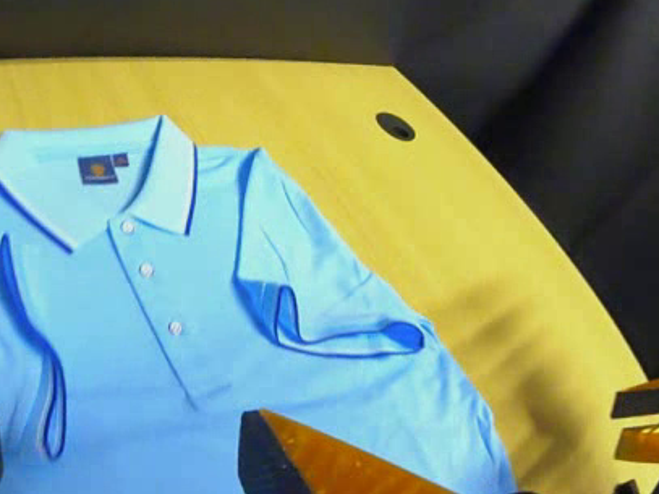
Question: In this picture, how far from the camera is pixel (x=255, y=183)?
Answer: approx. 41.8 cm

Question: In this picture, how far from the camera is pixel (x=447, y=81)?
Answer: approx. 78.6 cm

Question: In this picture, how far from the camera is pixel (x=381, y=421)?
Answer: approx. 33.9 cm

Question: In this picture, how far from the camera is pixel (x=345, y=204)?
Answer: approx. 48.0 cm

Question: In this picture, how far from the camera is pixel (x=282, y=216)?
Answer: approx. 41.2 cm

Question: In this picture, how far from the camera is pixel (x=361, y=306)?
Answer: approx. 38.6 cm

